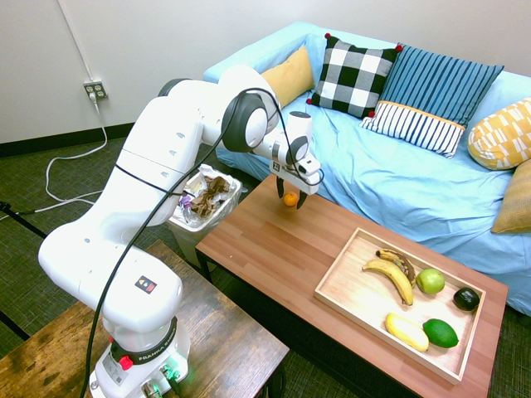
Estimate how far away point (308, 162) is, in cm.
106.7
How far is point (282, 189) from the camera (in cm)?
122.8
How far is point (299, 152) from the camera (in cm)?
95.4
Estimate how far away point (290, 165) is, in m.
0.98
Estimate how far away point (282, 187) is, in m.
1.22
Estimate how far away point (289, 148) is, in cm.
94.3
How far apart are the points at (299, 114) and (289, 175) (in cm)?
22.4
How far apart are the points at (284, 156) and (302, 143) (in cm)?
6.3
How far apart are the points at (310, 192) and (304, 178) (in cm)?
5.1
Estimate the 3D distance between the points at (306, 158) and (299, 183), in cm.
9.4
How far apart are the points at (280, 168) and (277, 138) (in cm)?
21.2
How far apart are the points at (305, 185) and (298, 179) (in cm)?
3.4
